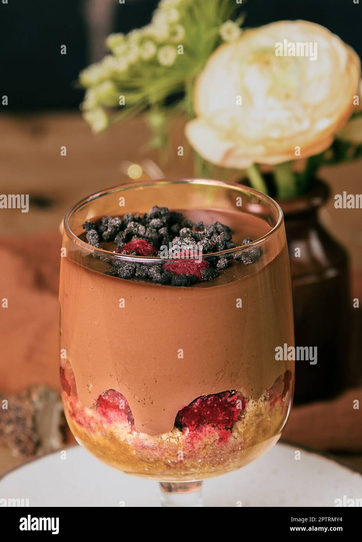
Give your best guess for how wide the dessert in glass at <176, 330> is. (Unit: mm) 78 mm
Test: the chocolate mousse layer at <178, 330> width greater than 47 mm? Yes
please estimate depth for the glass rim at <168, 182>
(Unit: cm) 43.5 cm
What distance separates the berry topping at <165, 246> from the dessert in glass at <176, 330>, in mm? 36 mm
